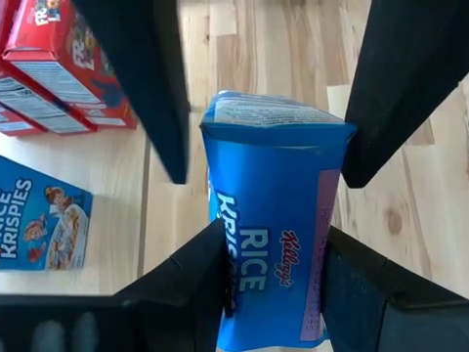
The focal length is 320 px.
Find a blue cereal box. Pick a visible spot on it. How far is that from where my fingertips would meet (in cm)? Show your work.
Where the fingertips would meet: pixel (272, 234), depth: about 11.0 cm
Blue cereal box: pixel (10, 214), depth: about 21.7 cm
Ahead = object depth - fingertip depth = 21.7 - 11.0 = 10.7 cm
Right of the fingertips: about -17.2 cm
Down from the fingertips: about 0.6 cm
Total distance = sqrt(ahead^2 + right^2 + down^2) = sqrt(10.7^2 + (-17.2)^2 + 0.6^2) = 20.3 cm
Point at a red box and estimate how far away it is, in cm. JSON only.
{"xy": [53, 50], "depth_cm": 21.0}
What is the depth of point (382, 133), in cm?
7.4
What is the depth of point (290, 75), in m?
0.480
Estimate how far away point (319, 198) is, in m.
0.078
